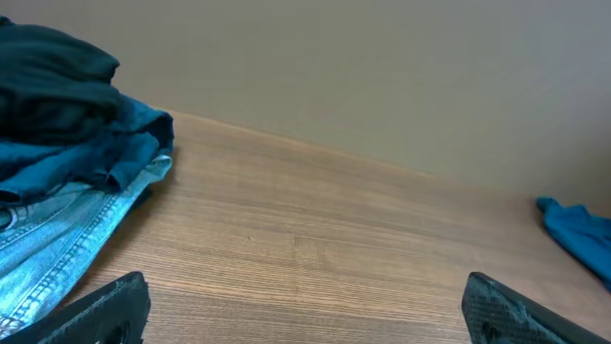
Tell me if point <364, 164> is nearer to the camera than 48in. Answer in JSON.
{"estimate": true}
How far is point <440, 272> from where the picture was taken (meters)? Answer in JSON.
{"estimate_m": 0.418}
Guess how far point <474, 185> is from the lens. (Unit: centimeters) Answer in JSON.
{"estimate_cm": 72.5}
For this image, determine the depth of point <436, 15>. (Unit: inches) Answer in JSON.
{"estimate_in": 20.8}
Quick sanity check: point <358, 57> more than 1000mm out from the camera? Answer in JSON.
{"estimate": false}
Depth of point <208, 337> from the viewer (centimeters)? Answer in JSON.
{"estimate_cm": 25.5}
